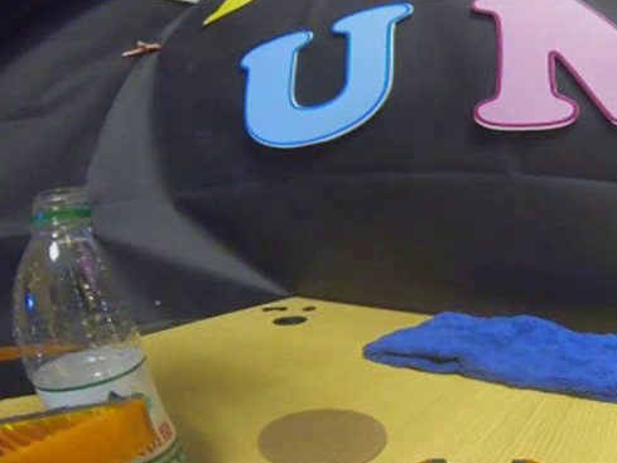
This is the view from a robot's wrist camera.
pixel x=220, y=333 depth value ... 58.3 cm
pixel x=599, y=379 or pixel x=173, y=367 nearer camera ... pixel x=599, y=379
pixel x=545, y=128 range from camera ... 38.0 cm
Euclidean pixel x=173, y=367–pixel x=406, y=365 ... 31.3 cm
nearest pick (pixel x=406, y=365, pixel x=473, y=184) ... pixel x=406, y=365
depth reading for pixel x=612, y=308 ... 35.1 cm
